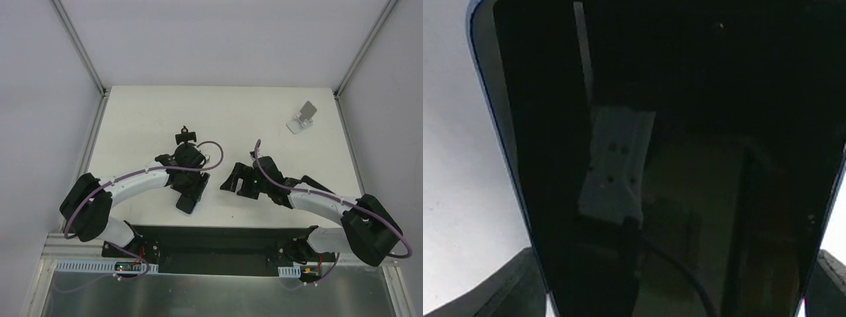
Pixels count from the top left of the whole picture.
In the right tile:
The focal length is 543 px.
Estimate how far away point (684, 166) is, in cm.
10.8
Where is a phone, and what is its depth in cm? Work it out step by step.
Pixel: (677, 135)
Edges: (509, 168), (842, 177)
Size in pixels = sqrt((842 - 509)**2 + (177 - 168)**2) = 333 px
Real size ~ 6.8 cm
Depth = focal length * real size / size in pixels = 543 * 6.8 / 333 = 11.1 cm
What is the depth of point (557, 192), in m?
0.12
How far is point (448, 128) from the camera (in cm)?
15.7
